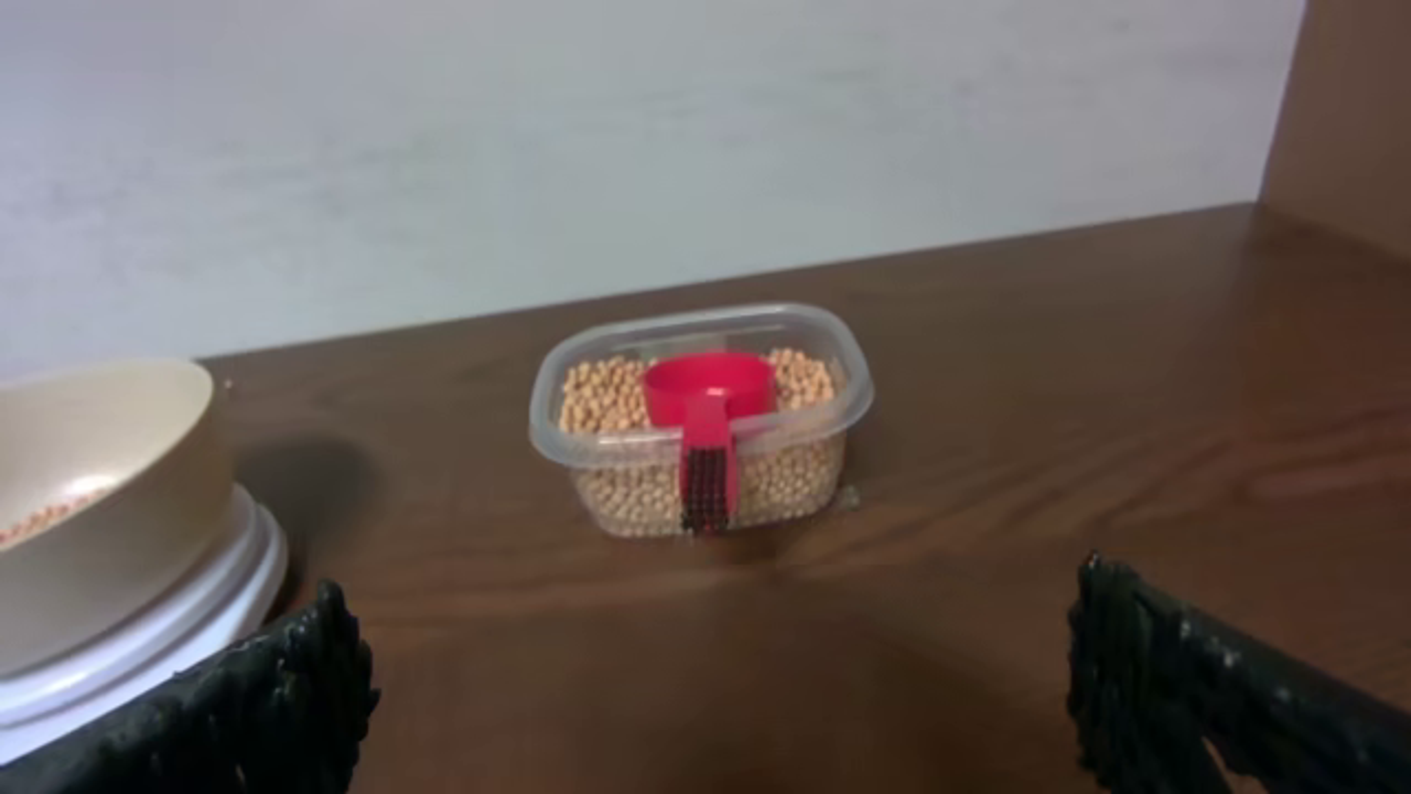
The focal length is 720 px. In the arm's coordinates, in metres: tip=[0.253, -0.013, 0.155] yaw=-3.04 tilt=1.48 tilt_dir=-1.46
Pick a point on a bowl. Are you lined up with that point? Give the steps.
Bowl: at (71, 543)
Where the gripper would land if it went straight down: below the image
Error right in the image ≈ -0.231 m
Error up in the image ≈ 0.123 m
Image right, in the arm's axes = (cos(yaw), sin(yaw)) = (cos(-3.04), sin(-3.04)) = (-0.995, -0.101)
Image up, in the arm's axes = (-sin(yaw), cos(yaw)) = (0.101, -0.995)
Move = error right · image right + error up · image up = -0.231 · (-0.995, -0.101) + 0.123 · (0.101, -0.995) = (0.242, -0.099) m
Goal = tip + move = (0.253, -0.013) + (0.242, -0.099) = (0.495, -0.112) m
Distance to move = √(0.242² + (-0.099)²) = 0.261 m
Lined up (within 0.02 m)? 0.261 ≥ 0.02, so no
